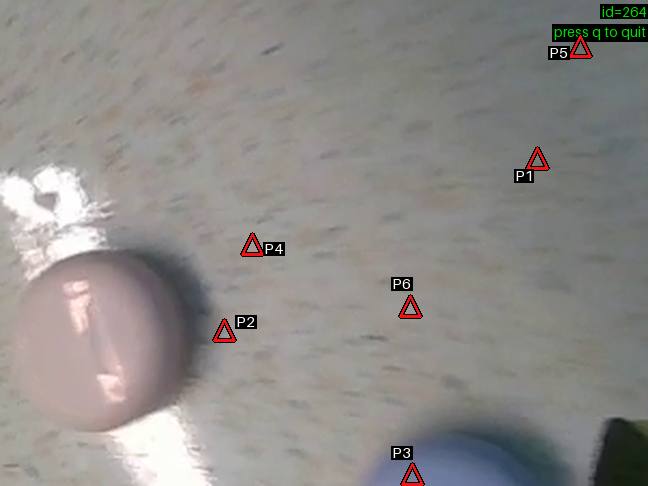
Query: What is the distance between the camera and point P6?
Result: 9.1 inches
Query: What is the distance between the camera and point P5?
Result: 8.8 inches
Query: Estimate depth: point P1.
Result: 8.8 inches
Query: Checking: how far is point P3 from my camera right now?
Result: 8.3 inches
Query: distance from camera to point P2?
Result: 9.4 inches
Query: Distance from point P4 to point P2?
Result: 1.0 inches
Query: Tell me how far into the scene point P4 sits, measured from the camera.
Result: 9.4 inches
